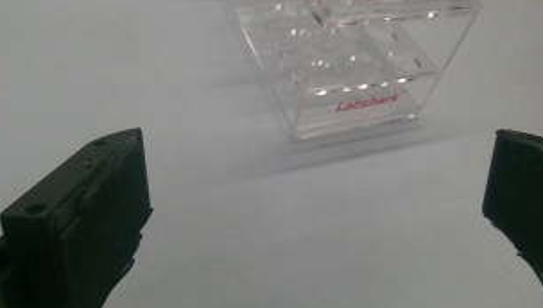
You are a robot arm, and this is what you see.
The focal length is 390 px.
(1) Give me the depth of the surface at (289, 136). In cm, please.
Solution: 20.1 centimeters
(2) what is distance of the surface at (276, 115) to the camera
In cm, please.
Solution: 21.0 centimeters
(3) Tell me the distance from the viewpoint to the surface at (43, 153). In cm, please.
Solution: 17.5 centimeters
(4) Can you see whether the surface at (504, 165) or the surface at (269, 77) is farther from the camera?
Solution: the surface at (269, 77)
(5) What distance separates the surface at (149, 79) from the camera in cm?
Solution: 21.4 centimeters
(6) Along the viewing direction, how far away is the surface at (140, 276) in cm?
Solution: 14.7 centimeters
